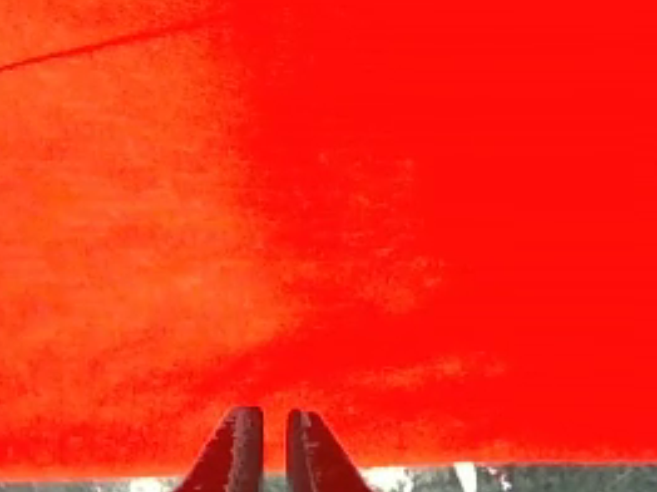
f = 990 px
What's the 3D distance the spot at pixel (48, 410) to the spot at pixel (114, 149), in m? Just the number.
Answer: 0.070
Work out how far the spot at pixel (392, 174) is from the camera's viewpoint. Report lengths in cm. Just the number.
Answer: 19.2
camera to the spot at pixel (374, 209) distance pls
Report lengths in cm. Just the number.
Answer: 19.6
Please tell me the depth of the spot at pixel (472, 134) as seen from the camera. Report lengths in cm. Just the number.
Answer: 18.6
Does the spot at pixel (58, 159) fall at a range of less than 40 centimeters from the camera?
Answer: yes
